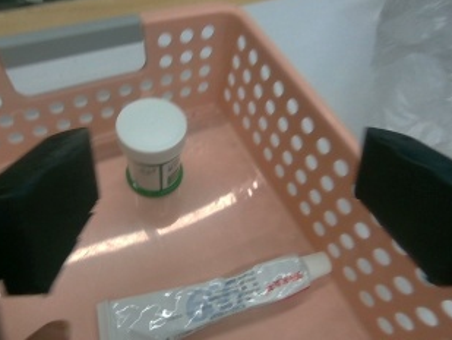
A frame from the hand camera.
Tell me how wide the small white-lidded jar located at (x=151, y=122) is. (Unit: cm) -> 3.4
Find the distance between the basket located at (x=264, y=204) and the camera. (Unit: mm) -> 223
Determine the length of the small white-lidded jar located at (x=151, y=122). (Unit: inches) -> 2.5
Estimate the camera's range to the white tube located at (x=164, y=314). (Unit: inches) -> 6.6
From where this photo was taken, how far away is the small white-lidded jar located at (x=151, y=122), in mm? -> 181
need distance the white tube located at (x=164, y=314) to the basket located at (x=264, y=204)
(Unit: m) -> 0.097
